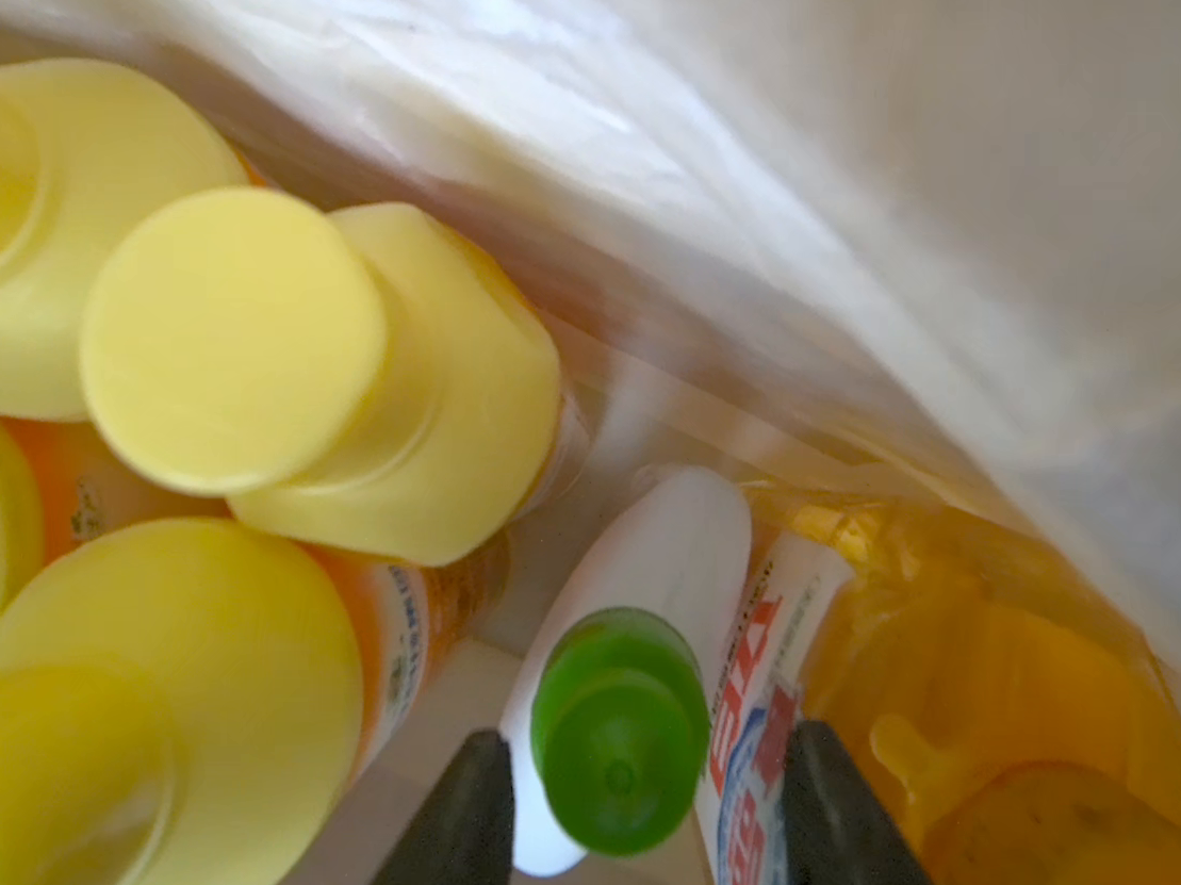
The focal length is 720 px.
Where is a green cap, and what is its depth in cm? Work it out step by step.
Location: (618, 723)
Edges: (533, 753), (707, 710)
Apparent size = √((707 - 533)² + (753 - 710)²) = 179 px
True size ≈ 2.6 cm
Depth = focal length · true size / apparent size = 720 · 2.6 / 179 = 10.5 cm
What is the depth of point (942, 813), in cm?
10.2
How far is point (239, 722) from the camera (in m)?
0.092
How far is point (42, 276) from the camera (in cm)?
9.3
